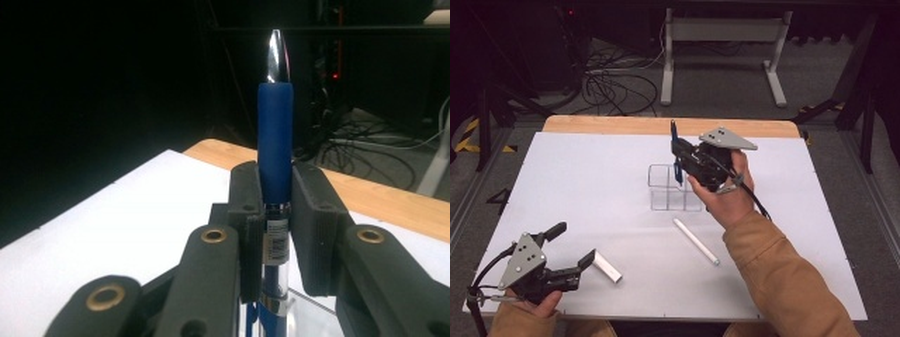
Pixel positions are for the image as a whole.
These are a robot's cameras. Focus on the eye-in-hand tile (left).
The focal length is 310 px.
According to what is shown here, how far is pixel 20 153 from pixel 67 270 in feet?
1.393

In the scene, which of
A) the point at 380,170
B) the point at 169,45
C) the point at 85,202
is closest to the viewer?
the point at 85,202

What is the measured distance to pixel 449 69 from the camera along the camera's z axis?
4.414 ft

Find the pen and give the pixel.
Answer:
[276,132]

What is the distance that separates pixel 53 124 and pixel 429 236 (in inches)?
30.42

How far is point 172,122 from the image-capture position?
3.735ft

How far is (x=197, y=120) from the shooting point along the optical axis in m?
1.291

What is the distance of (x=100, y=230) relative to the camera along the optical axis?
42.9 cm

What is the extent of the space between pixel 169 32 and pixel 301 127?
86.9cm

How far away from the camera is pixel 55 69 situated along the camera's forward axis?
2.380ft

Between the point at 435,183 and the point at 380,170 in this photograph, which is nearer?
the point at 435,183

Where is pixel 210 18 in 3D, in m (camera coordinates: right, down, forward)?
(-0.056, -0.585, 1.195)

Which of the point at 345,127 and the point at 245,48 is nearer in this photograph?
the point at 245,48

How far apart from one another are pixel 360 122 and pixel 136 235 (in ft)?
6.223

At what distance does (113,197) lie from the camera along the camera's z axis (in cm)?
49.1

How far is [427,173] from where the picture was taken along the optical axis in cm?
139.3

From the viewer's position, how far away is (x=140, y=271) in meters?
0.356

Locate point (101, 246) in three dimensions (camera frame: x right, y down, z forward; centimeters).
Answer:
(-15.8, 10.1, 40.2)
